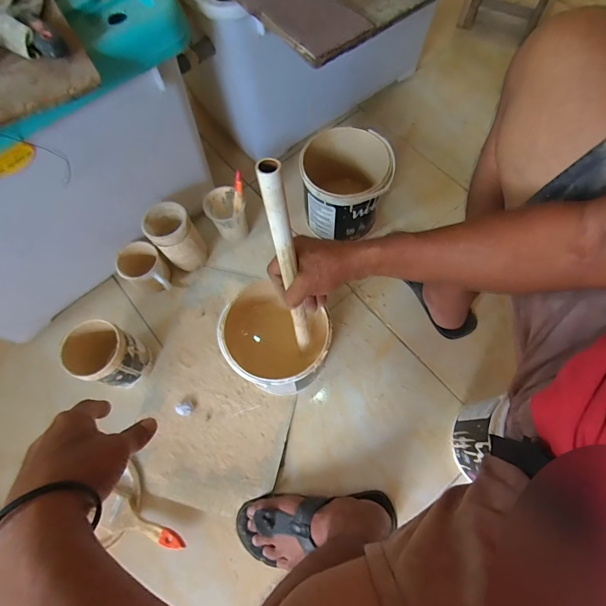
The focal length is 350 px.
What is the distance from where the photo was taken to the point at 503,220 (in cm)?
36.8

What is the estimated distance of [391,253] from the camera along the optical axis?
408 mm

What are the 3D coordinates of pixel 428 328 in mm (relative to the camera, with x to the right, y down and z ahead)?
(269, 56, 758)

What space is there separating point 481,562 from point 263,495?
446mm

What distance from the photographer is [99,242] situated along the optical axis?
0.796 meters

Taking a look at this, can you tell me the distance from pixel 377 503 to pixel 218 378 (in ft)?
1.244

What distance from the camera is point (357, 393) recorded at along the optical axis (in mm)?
717

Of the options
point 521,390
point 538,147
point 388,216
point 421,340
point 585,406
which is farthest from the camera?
point 388,216

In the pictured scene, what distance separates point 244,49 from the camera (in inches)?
25.56

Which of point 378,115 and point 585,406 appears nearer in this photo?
point 585,406

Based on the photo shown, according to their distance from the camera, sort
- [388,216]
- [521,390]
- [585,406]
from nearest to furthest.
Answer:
1. [585,406]
2. [521,390]
3. [388,216]

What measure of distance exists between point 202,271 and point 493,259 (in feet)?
2.072

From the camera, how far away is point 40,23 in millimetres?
438

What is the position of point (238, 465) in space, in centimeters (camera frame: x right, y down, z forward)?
(-12.1, 30.5, 66.3)

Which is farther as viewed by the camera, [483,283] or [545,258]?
[483,283]

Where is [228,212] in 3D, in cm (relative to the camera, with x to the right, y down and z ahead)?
(-17.3, -21.1, 81.7)

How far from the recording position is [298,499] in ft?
2.036

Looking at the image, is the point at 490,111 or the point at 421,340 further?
the point at 490,111

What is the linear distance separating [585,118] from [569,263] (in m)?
0.150

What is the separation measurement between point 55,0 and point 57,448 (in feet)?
2.084

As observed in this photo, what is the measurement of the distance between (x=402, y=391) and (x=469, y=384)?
139 mm

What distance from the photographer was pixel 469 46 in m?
1.124

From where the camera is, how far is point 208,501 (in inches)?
25.15
